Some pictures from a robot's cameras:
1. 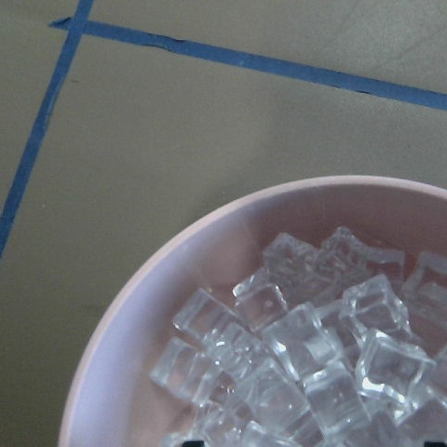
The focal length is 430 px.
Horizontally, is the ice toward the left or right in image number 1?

right

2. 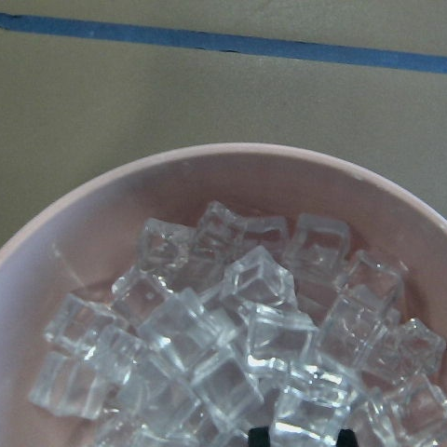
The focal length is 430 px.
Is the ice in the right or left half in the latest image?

left

